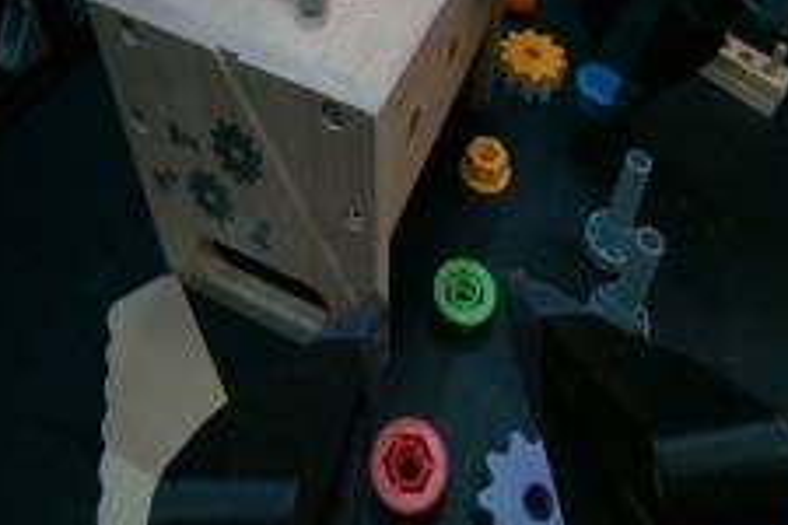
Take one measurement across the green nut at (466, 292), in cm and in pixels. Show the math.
True size: about 3.2 cm
Endpoints: (432, 292), (495, 292)
Size in pixels = 495 - 432 = 63 px
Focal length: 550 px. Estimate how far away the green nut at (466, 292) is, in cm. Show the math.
Distance from the camera = focal length * true size / size in pixels = 550 * 3.2 / 63 = 27.9 cm
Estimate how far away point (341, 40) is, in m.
0.191
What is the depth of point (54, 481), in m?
0.218
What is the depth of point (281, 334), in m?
0.261
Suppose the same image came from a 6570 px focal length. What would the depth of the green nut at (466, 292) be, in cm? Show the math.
Distance from the camera = focal length * true size / size in pixels = 6570 * 3.2 / 63 = 333.7 cm
